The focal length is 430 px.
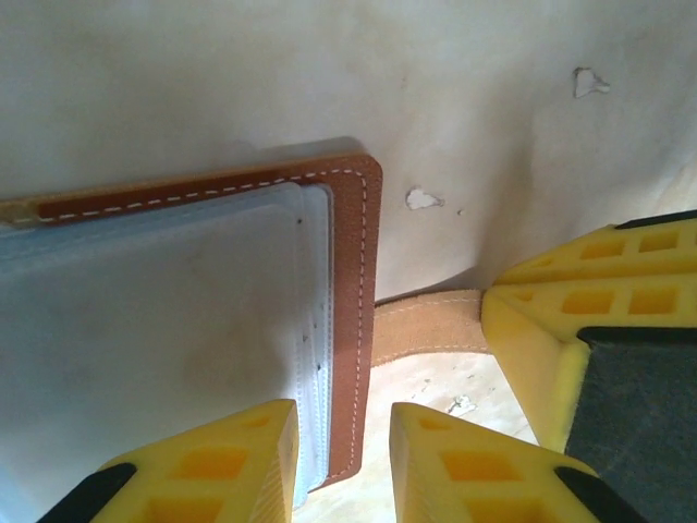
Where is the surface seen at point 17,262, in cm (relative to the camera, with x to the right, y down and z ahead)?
(-4.8, 0.0, 6.3)

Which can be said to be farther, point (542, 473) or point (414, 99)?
point (414, 99)

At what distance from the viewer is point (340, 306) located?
0.325 feet

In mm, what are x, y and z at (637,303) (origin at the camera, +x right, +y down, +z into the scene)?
(61, 8, 87)

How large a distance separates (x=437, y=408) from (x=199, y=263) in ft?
0.36

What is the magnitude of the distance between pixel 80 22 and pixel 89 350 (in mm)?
51

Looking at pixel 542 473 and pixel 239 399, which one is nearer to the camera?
pixel 542 473

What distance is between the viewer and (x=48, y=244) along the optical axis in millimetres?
65

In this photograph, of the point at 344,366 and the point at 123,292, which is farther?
the point at 344,366

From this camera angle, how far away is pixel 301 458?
0.370 ft

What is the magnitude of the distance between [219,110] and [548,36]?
0.07m

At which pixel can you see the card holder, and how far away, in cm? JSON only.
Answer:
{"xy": [354, 251], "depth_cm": 9.3}

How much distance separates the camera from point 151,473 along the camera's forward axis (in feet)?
0.20

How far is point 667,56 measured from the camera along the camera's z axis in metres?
0.11

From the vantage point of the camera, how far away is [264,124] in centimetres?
7.3

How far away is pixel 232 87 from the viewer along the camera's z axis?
0.223 feet

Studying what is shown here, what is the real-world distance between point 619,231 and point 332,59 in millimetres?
90

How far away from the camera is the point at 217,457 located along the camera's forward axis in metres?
0.07
